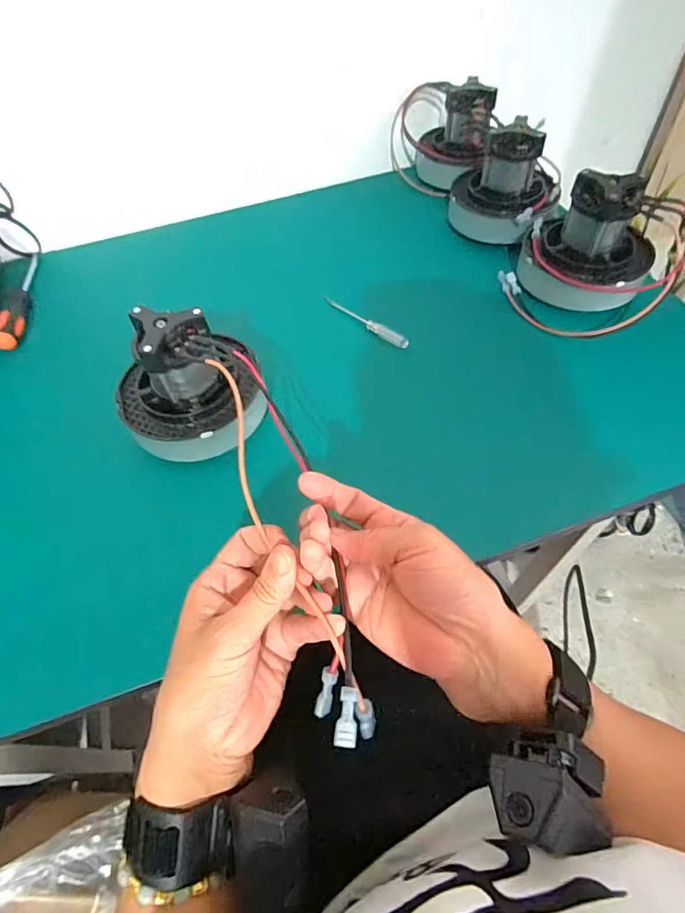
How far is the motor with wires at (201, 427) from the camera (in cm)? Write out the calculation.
Opposite edges: (131, 341), (375, 717)
Real size ≈ 29.8 cm
Size in the image = √((375 − 131)² + (717 − 341)²) = 448 px
Focal length ≈ 460 px
Distance = focal length × real size ÷ size in the image = 460 × 29.8 ÷ 448 = 30.6 cm
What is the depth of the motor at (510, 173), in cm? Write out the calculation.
Opposite edges: (541, 127), (463, 237)
Real size ≈ 16.0 cm
Size in the image = √((541 − 463)² + (237 − 127)²) = 135 px
Distance = focal length × real size ÷ size in the image = 460 × 16.0 ÷ 135 = 54.5 cm
